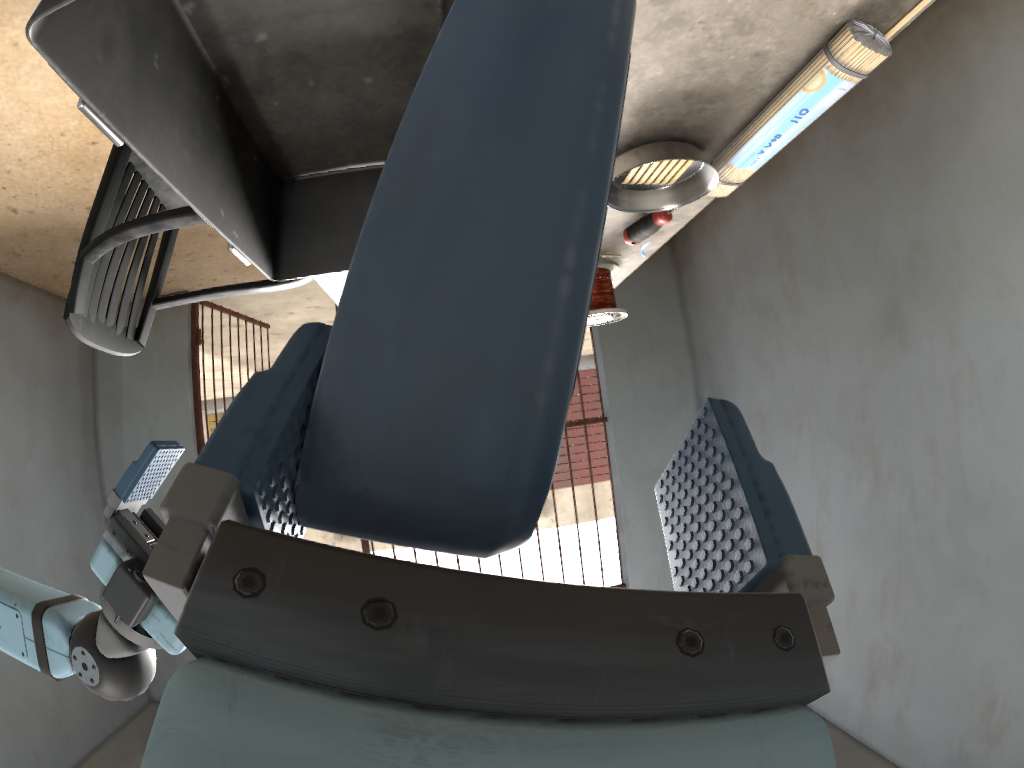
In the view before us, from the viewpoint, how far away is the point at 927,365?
1231 mm

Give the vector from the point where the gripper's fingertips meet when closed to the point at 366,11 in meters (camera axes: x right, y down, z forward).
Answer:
(-0.106, -0.276, 0.144)

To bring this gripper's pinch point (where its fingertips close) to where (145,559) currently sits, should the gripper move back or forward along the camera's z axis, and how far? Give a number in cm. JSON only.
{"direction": "forward", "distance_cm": 12.5}

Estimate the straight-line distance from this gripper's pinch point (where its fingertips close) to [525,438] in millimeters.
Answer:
28

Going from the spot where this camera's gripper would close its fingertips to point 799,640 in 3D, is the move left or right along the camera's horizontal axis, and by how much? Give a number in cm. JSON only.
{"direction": "right", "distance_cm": 4.5}

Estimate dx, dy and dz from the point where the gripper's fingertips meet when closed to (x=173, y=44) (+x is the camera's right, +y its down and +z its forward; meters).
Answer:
(-0.229, -0.238, 0.092)

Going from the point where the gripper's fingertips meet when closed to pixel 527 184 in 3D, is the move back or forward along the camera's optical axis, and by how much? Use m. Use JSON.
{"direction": "back", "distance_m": 0.023}

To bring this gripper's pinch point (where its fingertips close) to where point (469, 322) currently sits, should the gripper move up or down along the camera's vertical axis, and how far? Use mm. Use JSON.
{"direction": "up", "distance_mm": 22}

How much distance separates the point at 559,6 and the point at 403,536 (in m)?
0.15

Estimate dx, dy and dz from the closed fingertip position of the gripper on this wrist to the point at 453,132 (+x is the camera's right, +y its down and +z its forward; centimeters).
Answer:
(-1.5, -6.8, -2.5)

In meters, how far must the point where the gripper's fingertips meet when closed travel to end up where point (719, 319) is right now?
2.73

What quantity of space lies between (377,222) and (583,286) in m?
0.05

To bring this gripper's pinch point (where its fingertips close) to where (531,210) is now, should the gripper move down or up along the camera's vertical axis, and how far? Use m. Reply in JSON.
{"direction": "up", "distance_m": 0.048}

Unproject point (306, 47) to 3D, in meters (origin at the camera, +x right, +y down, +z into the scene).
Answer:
(-0.158, -0.258, 0.297)

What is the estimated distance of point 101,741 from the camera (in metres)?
1.63

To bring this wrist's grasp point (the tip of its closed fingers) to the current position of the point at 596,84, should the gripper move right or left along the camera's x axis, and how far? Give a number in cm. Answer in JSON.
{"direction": "right", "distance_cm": 2.1}

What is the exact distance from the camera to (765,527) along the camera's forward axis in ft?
0.30

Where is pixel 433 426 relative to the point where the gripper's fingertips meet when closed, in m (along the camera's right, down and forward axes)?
(-0.017, 0.000, -0.032)

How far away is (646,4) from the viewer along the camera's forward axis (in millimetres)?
299

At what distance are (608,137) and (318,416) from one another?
0.320ft
